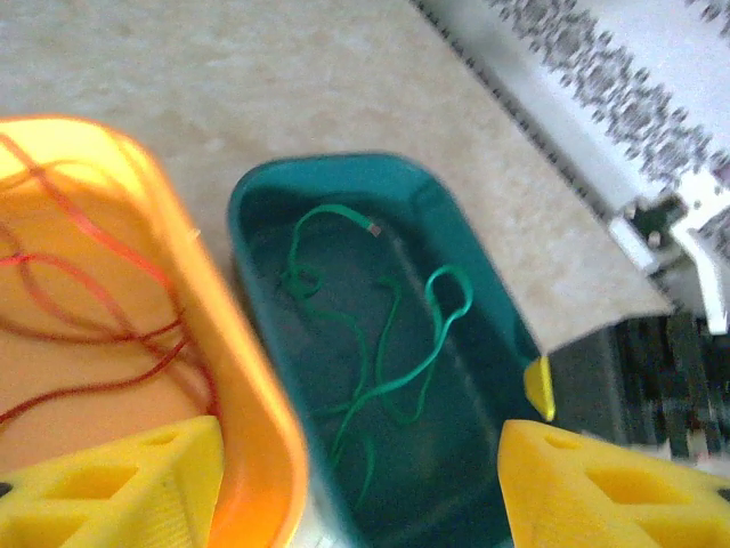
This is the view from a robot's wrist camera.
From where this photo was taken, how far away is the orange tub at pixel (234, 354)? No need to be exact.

The orange tub at pixel (234, 354) sits about 22 centimetres away.

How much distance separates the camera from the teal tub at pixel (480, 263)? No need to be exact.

About 31 centimetres from the camera.

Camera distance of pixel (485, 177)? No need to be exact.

46 centimetres, roughly.

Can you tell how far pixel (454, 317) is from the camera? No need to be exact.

Close to 32 centimetres.

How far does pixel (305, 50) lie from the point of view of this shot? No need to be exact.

The depth is 44 centimetres.

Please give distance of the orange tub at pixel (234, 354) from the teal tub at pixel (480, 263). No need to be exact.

roughly 17 centimetres

